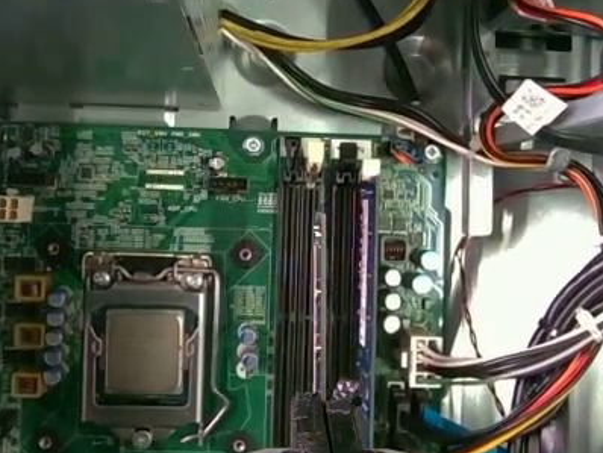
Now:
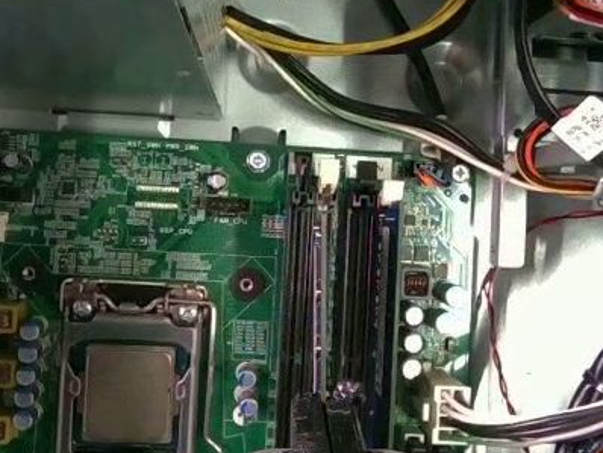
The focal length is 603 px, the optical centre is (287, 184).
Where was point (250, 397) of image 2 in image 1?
[251, 352]
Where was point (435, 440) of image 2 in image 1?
[412, 383]
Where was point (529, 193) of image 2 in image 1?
[494, 168]
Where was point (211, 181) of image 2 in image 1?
[212, 163]
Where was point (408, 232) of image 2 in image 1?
[387, 205]
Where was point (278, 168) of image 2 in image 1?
[271, 152]
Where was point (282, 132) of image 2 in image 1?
[274, 120]
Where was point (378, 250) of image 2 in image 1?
[360, 221]
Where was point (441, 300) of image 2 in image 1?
[417, 265]
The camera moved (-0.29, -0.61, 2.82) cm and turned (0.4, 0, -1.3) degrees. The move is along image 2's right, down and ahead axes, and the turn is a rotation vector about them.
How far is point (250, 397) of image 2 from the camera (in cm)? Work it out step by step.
Same point in image 1: (251, 352)
Lens distortion: small
Without the rotation = (251, 352) rotated by (-0.4, 0, 1.3) degrees = (247, 356)
Parallax in y = 356 − 397 = -41 px
Pixels from centre = 356 − 184 = 172 px
Depth = (focal length × move down − pixels from centre × move ahead) ÷ parallax = (603 × (-0.61) − 172 × 2.82) ÷ (-41) = (-367.83 − 485.04) ÷ (-41) = -852.87 ÷ (-41) = 20.8 cm
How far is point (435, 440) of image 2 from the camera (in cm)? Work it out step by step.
Same point in image 1: (412, 383)
Lens distortion: small
Without the rotation = (412, 383) rotated by (-0.4, 0, 1.3) degrees = (408, 390)
Parallax in y = 390 − 440 = -50 px
Pixels from centre = 390 − 184 = 206 px
Depth = (focal length × move down − pixels from centre × move ahead) ÷ parallax = (603 × (-0.61) − 206 × 2.82) ÷ (-50) = (-367.83 − 580.92) ÷ (-50) = -948.75 ÷ (-50) = 19.0 cm
